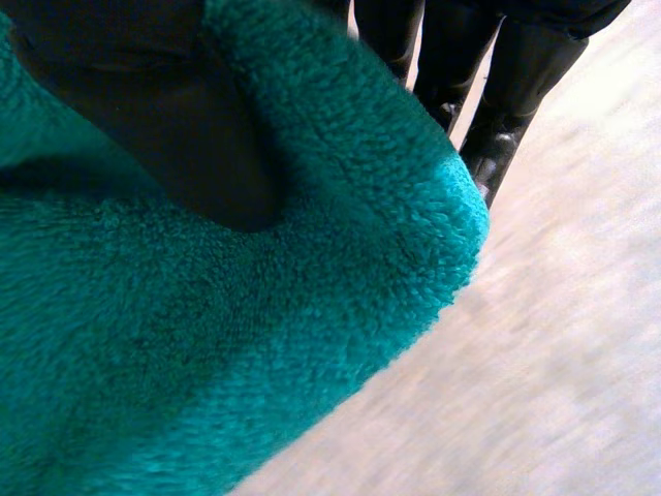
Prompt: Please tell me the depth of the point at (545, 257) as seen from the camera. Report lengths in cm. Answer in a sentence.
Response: The range from the camera to the point at (545, 257) is 58.3 cm.

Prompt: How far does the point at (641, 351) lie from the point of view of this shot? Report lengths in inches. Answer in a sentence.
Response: The distance between the lens and the point at (641, 351) is 22.0 in.

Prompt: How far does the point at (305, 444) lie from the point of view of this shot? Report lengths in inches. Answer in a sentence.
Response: The camera is separated from the point at (305, 444) by 20.9 in.

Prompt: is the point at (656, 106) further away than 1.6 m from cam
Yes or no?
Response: No.

